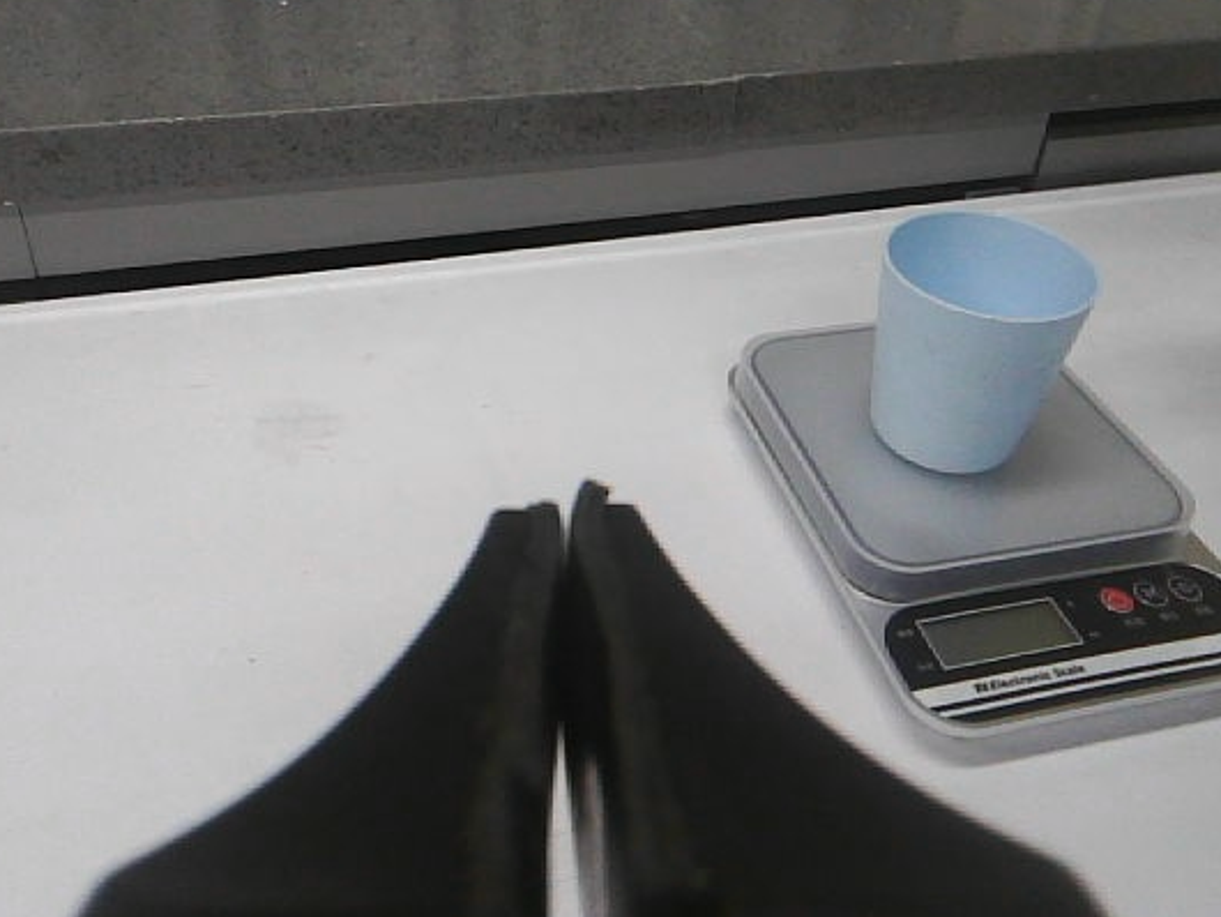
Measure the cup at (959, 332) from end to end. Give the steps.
Physical size ≈ 10.2 cm
Edge pixels: (898, 455), (1016, 220)
Apparent size = √((1016 − 898)² + (455 − 220)²) = 263 px
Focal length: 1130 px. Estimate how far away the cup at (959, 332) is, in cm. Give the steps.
Depth = focal length × physical size / apparent size = 1130 × 10.2 / 263 = 43.8 cm
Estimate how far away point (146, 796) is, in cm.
36.4
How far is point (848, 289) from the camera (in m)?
0.617
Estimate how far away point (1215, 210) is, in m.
0.702
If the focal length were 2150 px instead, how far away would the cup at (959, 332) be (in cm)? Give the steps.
Depth = focal length × physical size / apparent size = 2150 × 10.2 / 263 = 83.4 cm
